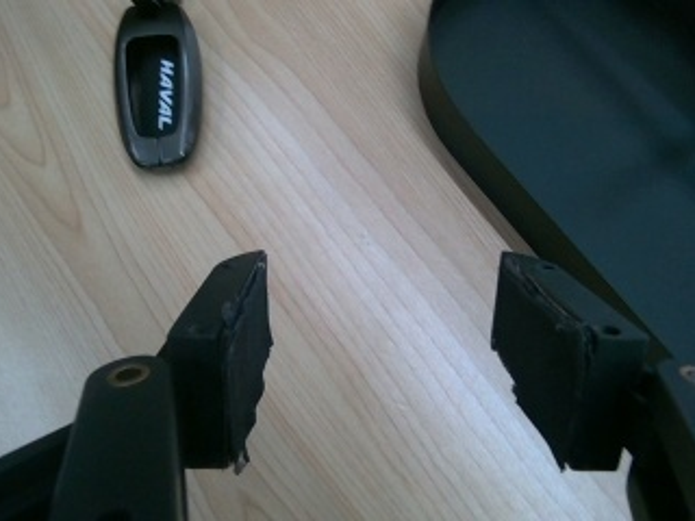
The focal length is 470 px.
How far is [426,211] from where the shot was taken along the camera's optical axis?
22.5 centimetres

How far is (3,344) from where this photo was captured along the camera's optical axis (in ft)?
0.662

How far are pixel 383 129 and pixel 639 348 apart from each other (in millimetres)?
187

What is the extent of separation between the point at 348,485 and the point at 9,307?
0.547 ft

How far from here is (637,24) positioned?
25.7 centimetres

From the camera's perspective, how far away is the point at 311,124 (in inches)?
9.27

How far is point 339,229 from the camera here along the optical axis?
22.1cm

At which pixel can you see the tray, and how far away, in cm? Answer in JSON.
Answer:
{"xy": [646, 142], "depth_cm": 23.8}

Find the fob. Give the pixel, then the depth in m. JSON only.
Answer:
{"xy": [157, 90], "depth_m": 0.222}

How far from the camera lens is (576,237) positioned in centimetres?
22.3

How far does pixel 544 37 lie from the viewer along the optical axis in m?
0.254

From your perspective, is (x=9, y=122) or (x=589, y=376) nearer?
(x=589, y=376)

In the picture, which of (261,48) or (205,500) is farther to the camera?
(261,48)

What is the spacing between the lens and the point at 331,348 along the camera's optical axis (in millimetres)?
206

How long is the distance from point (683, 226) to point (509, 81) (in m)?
0.110

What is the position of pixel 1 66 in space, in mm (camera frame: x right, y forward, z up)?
(-178, 239, 100)

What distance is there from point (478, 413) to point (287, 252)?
10.9cm

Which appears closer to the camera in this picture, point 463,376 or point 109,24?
point 463,376

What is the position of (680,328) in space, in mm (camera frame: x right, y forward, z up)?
(150, 212, -31)
